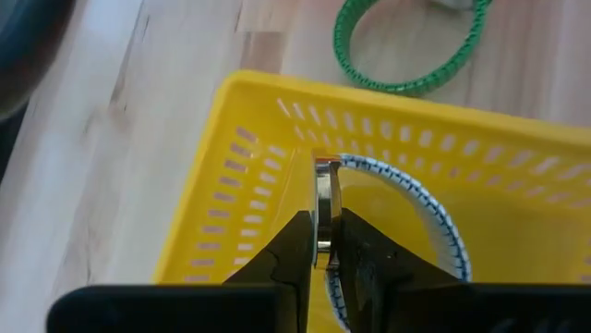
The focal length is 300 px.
Q1. How far away from the viewer does the point at column 259, row 266 sit?
A1. approximately 6 cm

Q2. If you measured straight from the point at column 575, row 169 to the point at column 412, row 129 with a ruler, what would you get?
A2. approximately 5 cm

Q3. In three-dimensional space, how far apart are the point at column 327, row 159 and the point at column 397, row 138?
A3. approximately 3 cm

Q4. I'd like the distance from the camera to the point at column 145, row 66.
A4. approximately 21 cm

